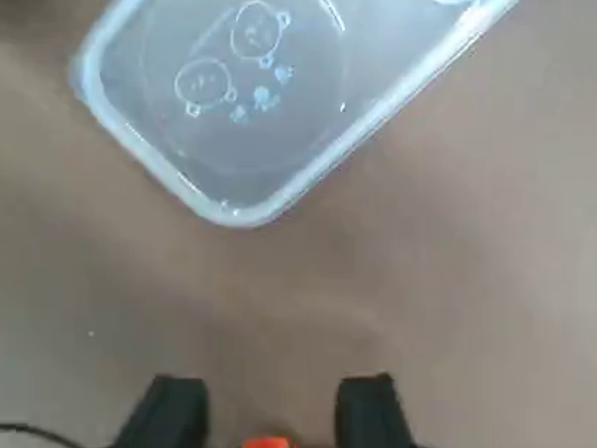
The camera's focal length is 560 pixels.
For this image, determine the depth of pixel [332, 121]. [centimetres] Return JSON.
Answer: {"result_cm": 25.1}
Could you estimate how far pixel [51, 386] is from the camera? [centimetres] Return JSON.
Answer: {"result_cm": 31.4}
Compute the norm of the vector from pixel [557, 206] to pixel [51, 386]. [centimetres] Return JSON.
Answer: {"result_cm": 28.3}
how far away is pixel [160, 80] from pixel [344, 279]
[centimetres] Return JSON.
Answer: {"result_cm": 12.8}
